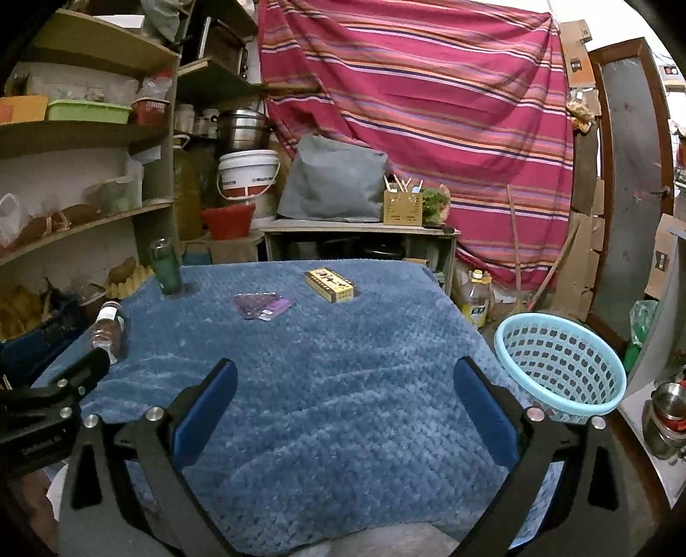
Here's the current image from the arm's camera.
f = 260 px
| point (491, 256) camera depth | 136.3 centimeters. |
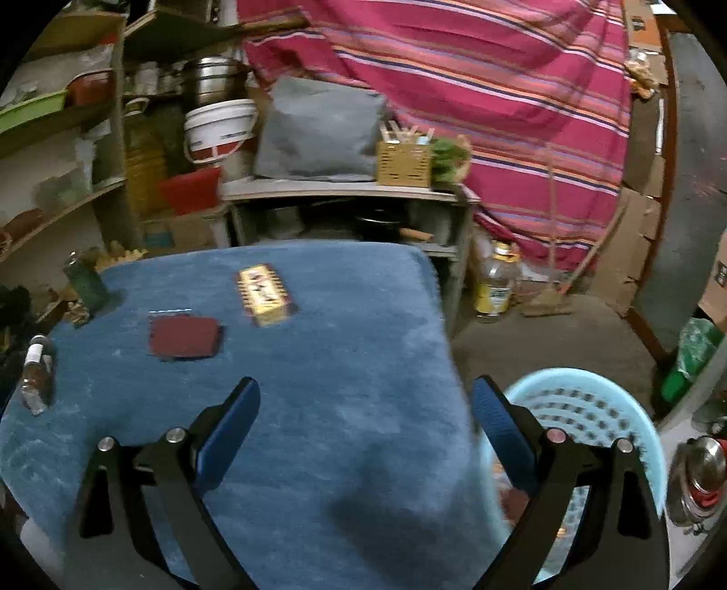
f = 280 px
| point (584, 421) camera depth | 25.7 centimeters. |
